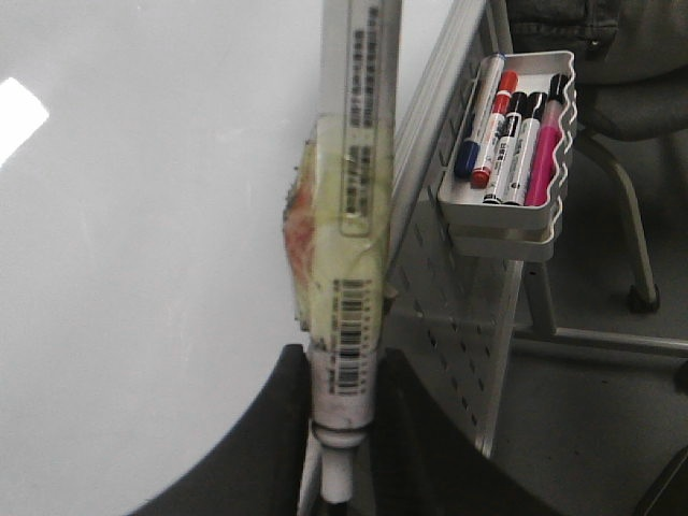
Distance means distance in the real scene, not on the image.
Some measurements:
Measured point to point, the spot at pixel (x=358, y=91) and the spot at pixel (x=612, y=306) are 107 centimetres apart.
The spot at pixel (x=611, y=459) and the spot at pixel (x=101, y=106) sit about 97 centimetres from each other.
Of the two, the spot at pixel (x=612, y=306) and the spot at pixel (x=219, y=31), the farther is the spot at pixel (x=612, y=306).
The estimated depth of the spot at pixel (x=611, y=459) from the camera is 89 centimetres.
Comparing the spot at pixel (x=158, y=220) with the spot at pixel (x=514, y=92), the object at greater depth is the spot at pixel (x=514, y=92).
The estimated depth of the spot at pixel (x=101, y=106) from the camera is 20 centimetres.
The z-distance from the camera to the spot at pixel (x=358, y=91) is 9 centimetres.
